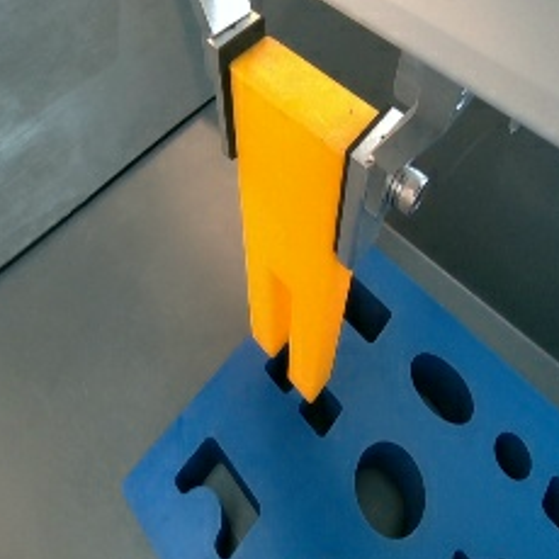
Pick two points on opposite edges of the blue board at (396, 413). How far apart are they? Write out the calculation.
Physical size ≈ 25.0 cm
Opposite edges: (185, 413), (557, 413)
Apparent size = 557 - 185 = 372 px
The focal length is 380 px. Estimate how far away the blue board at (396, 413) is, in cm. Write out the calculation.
Distance from the camera = focal length × physical size / apparent size = 380 × 25.0 / 372 = 25.5 cm
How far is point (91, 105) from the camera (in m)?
0.412
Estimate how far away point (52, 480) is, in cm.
28.5
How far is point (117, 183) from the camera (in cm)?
42.5
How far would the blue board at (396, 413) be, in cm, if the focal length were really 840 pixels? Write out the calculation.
Distance from the camera = focal length × physical size / apparent size = 840 × 25.0 / 372 = 56.5 cm
